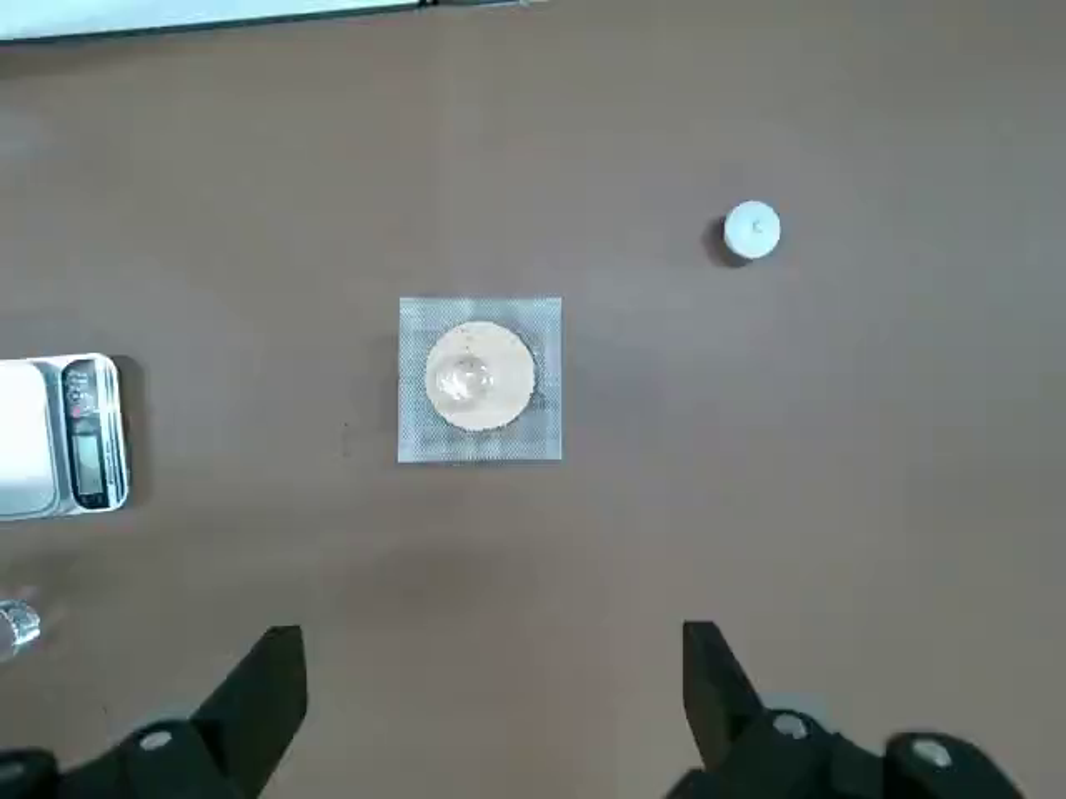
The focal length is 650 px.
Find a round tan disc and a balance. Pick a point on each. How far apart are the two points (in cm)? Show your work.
Round tan disc: at (478, 365), depth ≈ 49.0 cm
Balance: at (64, 466), depth ≈ 59.0 cm
Gap across the image ≈ 40.2 cm
Depth gap = 59.0 - 49.0 = 10.0 cm
Total distance = √(gap across the image² + depth gap²) = √(40.2² + 10.0²) = 41.4 cm
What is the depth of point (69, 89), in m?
0.614
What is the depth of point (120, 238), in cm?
61.6
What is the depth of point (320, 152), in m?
0.616
